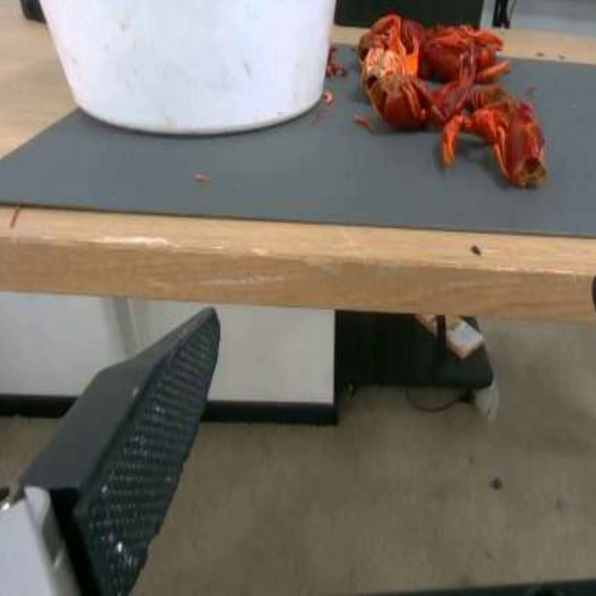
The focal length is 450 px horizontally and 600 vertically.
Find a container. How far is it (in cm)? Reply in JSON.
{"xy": [188, 30], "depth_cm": 25.9}
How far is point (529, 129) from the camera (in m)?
0.265
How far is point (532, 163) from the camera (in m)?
0.263
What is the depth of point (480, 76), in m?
0.451
